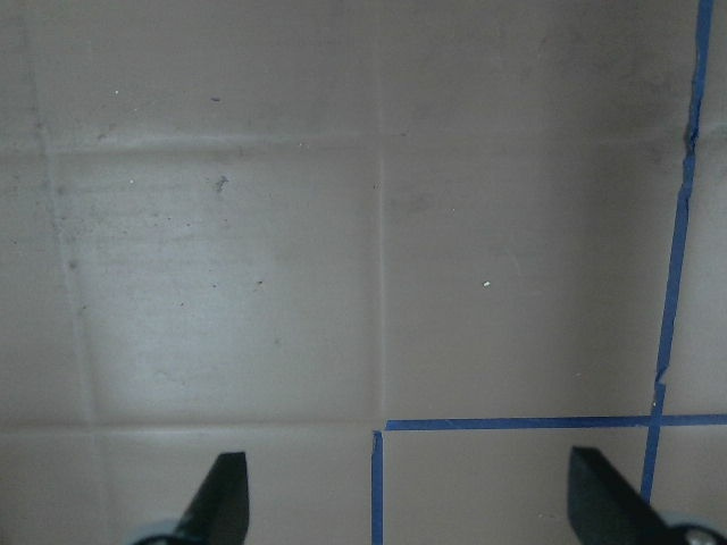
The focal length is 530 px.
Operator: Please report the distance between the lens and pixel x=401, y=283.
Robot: 42.3 cm
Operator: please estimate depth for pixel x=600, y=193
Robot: 40.4 cm
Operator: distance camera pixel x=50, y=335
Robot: 43.7 cm
